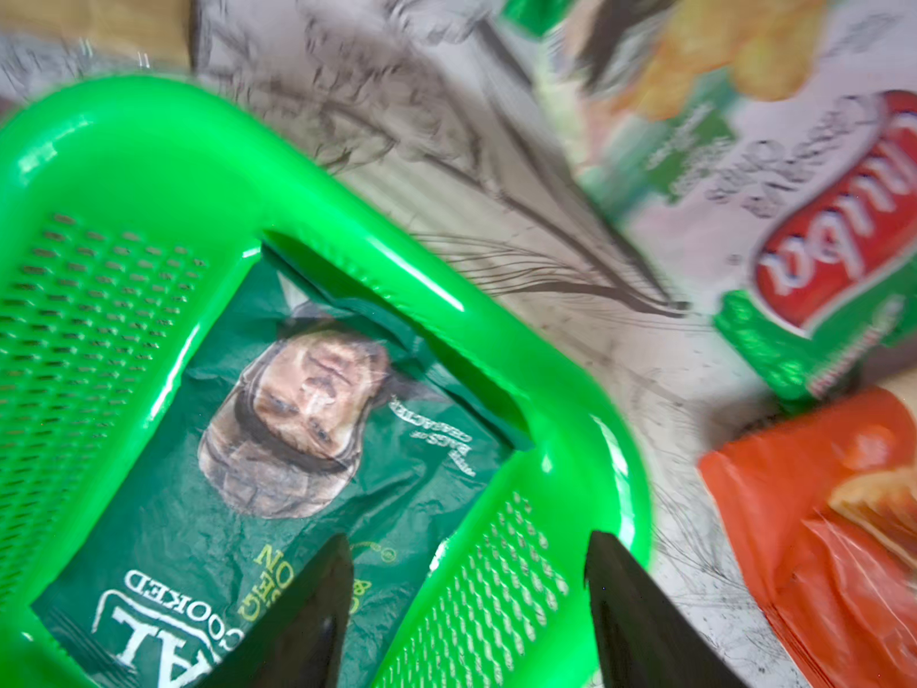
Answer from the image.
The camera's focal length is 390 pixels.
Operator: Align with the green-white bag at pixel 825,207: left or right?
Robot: right
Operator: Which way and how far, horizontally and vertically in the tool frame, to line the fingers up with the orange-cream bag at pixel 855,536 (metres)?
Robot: 0.217 m right and 0.106 m down
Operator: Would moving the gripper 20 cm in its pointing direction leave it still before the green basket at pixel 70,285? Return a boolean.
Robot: false
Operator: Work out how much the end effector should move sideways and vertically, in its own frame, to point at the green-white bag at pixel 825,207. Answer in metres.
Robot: 0.180 m right and 0.055 m up
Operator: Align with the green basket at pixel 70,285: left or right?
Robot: left
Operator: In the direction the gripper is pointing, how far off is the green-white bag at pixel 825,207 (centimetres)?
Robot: 14.6 cm
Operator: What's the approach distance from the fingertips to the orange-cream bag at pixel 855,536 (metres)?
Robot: 0.089 m
